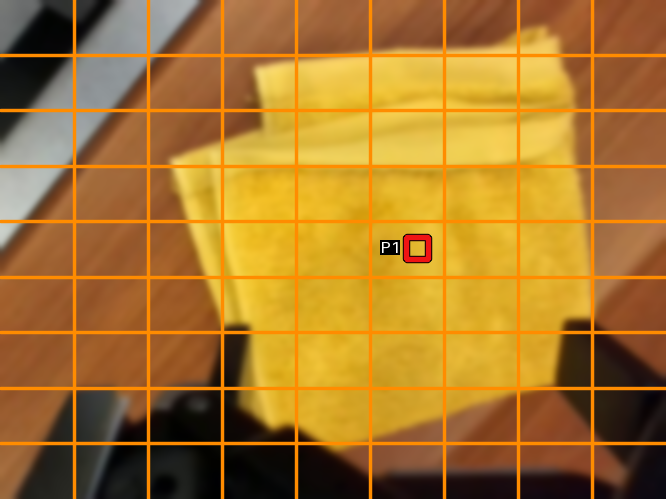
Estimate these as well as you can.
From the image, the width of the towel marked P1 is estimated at 184 mm.
